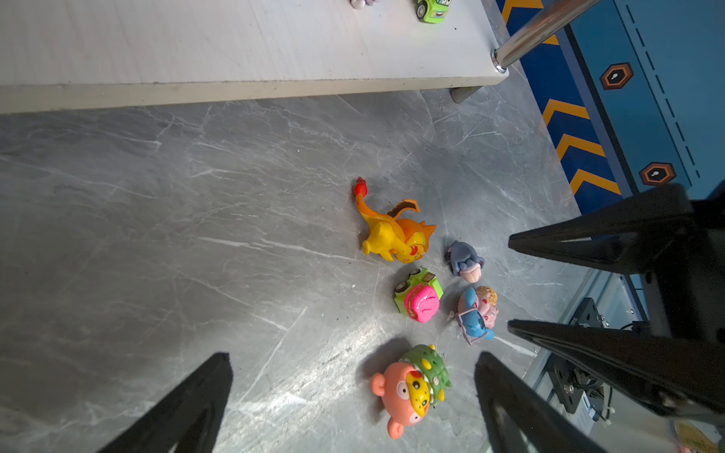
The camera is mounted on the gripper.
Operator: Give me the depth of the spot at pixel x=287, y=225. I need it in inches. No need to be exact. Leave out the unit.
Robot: 8
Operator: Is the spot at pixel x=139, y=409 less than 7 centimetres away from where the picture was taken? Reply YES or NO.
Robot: NO.
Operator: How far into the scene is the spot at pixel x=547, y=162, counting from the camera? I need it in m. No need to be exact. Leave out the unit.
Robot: 0.50
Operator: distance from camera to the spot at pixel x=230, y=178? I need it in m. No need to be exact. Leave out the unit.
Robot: 0.19
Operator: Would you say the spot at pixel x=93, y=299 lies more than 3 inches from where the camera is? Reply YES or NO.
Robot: YES.
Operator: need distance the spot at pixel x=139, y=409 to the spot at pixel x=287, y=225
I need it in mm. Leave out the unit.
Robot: 133
